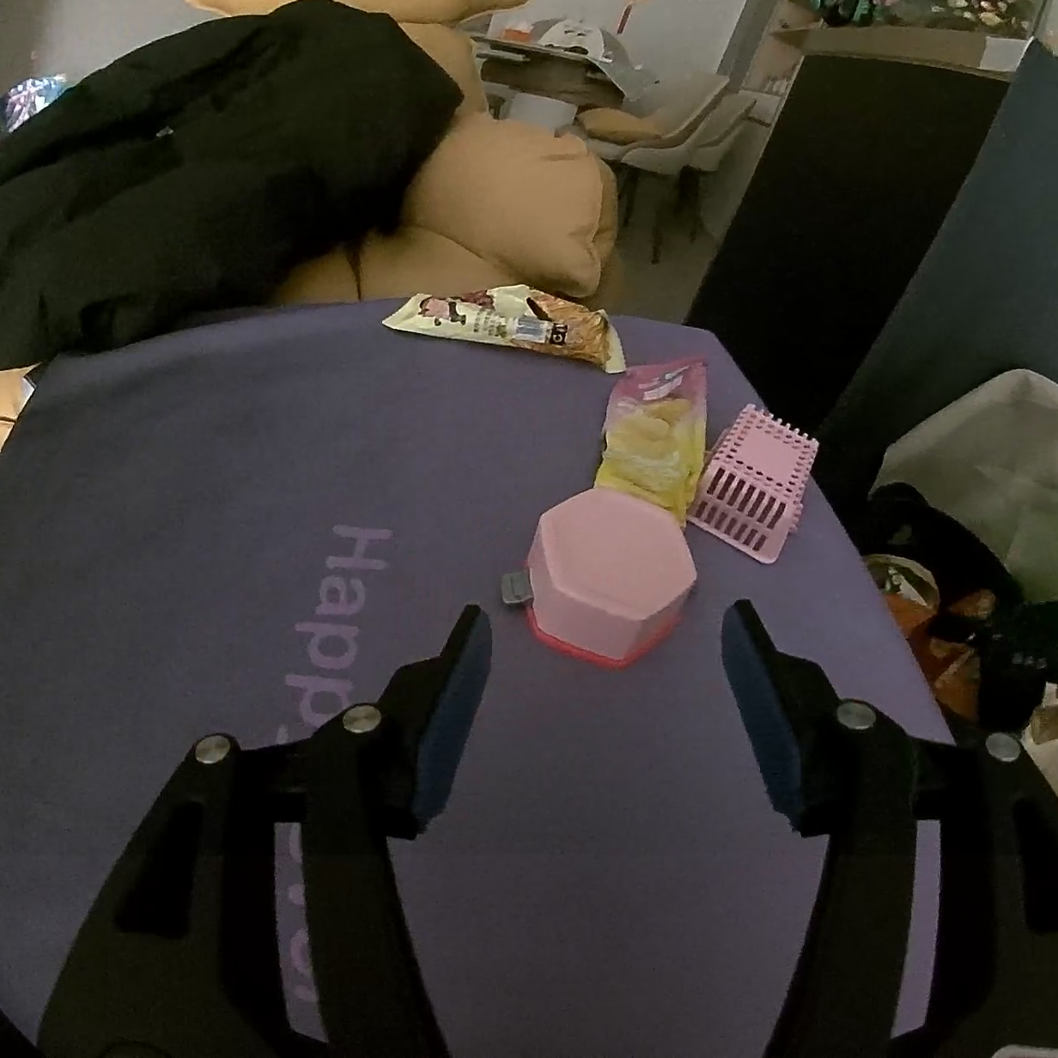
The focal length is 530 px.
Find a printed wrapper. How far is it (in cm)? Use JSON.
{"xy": [507, 325], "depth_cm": 31.6}
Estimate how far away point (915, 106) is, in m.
0.325
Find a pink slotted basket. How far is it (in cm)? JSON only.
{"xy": [751, 483], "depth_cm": 24.6}
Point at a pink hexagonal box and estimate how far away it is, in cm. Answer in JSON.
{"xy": [610, 574], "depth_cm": 19.0}
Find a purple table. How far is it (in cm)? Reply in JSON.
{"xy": [180, 501], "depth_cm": 19.2}
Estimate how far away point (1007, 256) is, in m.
0.316
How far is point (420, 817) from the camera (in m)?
0.063
